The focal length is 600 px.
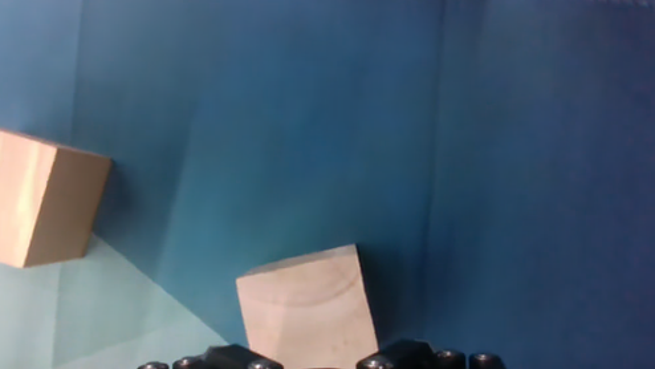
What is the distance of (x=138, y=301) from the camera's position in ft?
1.12

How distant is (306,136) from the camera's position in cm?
34.0

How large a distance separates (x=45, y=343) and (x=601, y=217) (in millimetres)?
319

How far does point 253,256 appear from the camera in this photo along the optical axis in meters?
0.34

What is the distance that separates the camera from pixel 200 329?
33.9 centimetres

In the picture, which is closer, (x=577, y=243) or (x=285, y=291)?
(x=285, y=291)

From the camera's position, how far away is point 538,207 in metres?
0.33

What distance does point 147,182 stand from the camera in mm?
343

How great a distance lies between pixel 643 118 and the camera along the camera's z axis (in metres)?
0.33

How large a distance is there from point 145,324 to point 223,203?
0.08m

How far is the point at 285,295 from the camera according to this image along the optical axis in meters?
0.28

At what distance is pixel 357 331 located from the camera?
274 mm

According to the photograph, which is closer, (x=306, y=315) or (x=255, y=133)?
(x=306, y=315)

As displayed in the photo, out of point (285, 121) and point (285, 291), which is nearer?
point (285, 291)

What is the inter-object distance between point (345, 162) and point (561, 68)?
0.430ft

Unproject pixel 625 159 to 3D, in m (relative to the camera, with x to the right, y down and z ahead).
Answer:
(0.164, -0.014, 0.331)

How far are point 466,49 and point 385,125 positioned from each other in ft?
0.20

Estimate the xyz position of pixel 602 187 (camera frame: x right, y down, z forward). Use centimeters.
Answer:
(15.2, 0.2, 33.1)

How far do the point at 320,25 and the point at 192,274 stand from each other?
0.520 ft

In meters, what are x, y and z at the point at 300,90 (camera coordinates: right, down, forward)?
(-0.015, -0.053, 0.341)

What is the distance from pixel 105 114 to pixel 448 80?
0.20 meters
